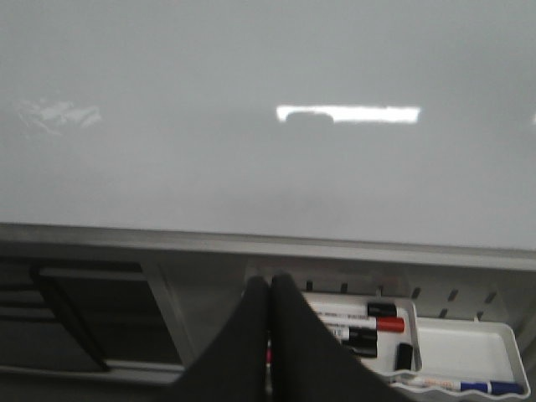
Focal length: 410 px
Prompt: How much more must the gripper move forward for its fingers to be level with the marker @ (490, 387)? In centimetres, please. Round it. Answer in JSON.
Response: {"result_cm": 23}

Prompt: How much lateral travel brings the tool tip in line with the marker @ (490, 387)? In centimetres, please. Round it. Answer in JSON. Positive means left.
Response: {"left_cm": -23}

